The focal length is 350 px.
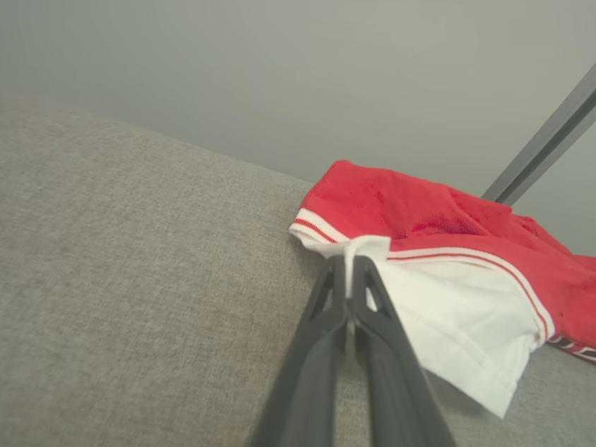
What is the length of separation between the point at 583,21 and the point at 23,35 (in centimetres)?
65.8

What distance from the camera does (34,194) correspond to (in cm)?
16.8

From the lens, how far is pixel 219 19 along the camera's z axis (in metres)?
0.418

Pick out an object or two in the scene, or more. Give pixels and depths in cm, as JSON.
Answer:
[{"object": "garment", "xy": [469, 304], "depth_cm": 14.4}]

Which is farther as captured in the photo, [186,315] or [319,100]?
[319,100]

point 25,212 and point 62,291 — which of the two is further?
point 25,212

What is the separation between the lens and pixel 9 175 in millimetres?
173

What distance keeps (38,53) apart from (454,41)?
0.504 meters

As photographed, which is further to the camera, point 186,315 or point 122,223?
point 122,223

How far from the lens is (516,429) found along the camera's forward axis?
0.447 ft

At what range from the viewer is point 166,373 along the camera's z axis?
4.85 inches

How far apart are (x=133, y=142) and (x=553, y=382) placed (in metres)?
0.274

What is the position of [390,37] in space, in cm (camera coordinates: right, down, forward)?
(10.7, -21.6, 39.9)

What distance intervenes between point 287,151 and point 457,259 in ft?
1.264

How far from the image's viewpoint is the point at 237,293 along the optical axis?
0.155 m

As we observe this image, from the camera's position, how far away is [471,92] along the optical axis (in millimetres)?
424

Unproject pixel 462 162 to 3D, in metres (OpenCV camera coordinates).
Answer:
(0.246, -0.093, 0.497)

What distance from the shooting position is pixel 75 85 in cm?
49.6
